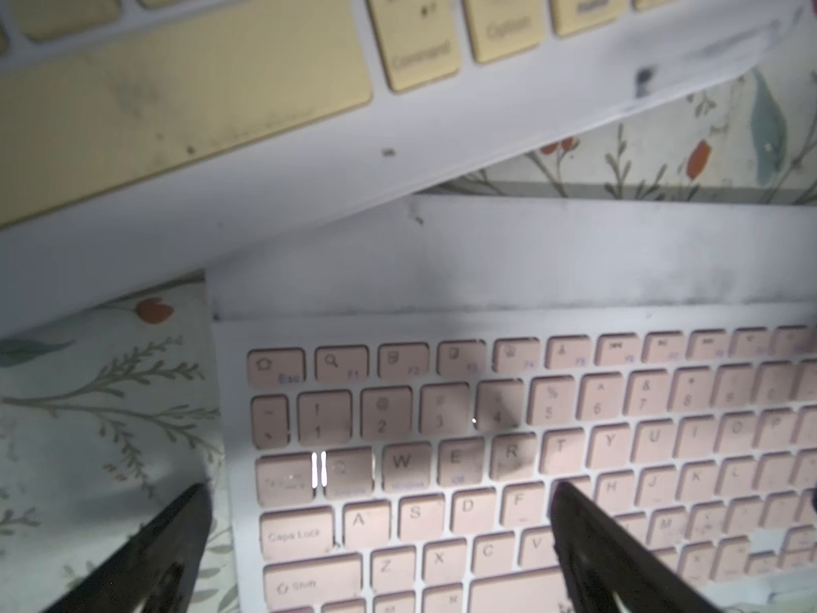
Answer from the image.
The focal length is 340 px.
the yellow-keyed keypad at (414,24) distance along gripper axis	1.2 centimeters
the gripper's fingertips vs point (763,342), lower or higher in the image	lower
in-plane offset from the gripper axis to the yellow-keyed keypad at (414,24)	0.6 centimeters right / 10.2 centimeters up
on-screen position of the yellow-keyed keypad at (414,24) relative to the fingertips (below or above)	above
